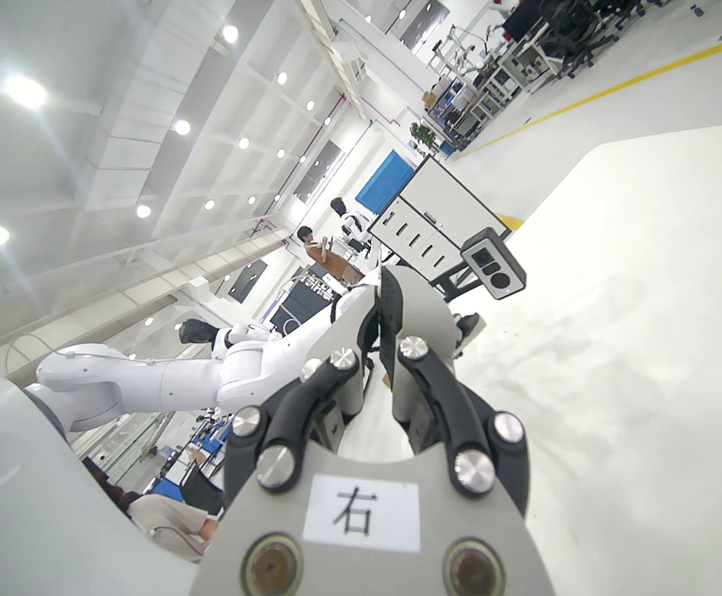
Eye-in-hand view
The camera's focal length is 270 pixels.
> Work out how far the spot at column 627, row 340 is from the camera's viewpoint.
about 9.3 in
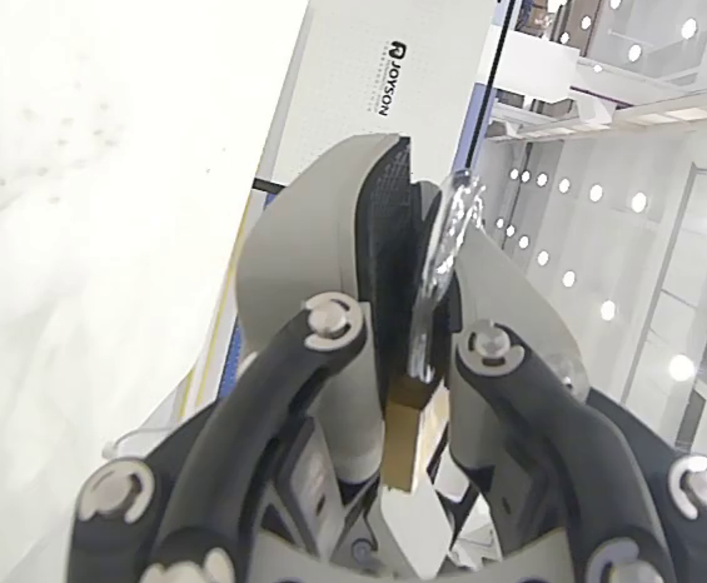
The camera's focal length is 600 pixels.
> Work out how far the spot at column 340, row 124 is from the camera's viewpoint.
about 120.7 in
